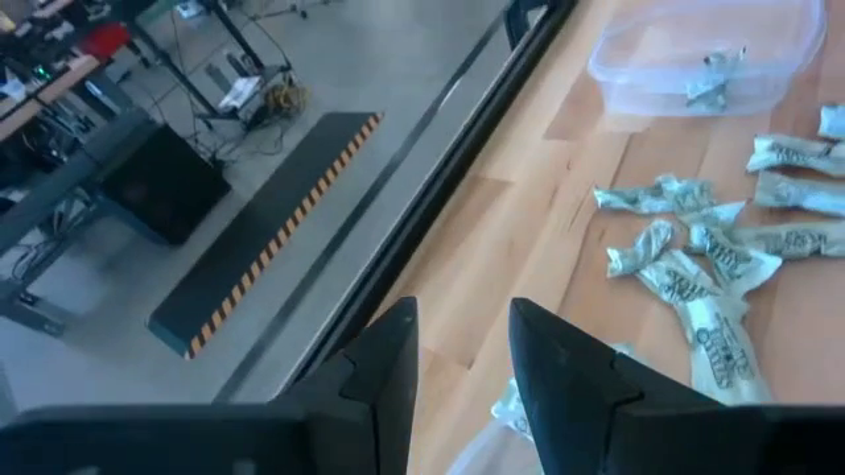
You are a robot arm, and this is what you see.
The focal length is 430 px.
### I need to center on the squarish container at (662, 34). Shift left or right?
Looks like right.

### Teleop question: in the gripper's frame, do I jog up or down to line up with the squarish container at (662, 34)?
It's up in the gripper's frame.

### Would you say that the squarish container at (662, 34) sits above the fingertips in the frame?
Yes.

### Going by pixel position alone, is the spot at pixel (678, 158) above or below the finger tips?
In the camera image, the spot at pixel (678, 158) is above the finger tips.

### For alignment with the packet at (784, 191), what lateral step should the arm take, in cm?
Maybe 20.4 cm right.

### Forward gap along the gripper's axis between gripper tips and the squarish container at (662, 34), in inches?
13.3 in in the pointing direction.

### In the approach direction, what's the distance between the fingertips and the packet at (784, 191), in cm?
Roughly 15.3 cm.

